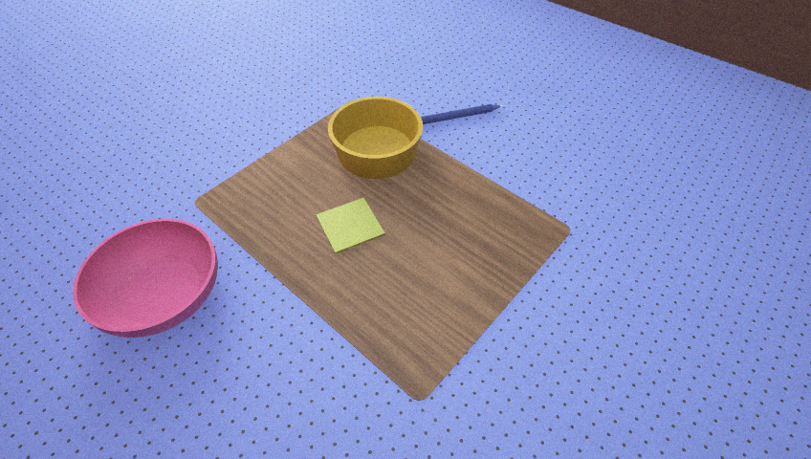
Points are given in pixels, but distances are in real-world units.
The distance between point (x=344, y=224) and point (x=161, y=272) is 165 mm.
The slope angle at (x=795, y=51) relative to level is 90°.
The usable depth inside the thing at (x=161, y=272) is 30 mm.
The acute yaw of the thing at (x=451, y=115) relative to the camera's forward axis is 74°.
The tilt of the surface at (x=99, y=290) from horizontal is 48°.
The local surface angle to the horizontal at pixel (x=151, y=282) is 0°.
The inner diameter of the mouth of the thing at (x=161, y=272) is 102 mm.
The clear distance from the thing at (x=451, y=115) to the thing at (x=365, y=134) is 11 mm.
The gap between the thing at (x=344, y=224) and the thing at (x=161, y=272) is 96 mm.
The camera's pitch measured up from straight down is 39°.
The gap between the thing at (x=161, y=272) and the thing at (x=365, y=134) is 148 mm.
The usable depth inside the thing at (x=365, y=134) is 32 mm.
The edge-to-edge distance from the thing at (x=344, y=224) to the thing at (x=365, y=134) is 28 mm.
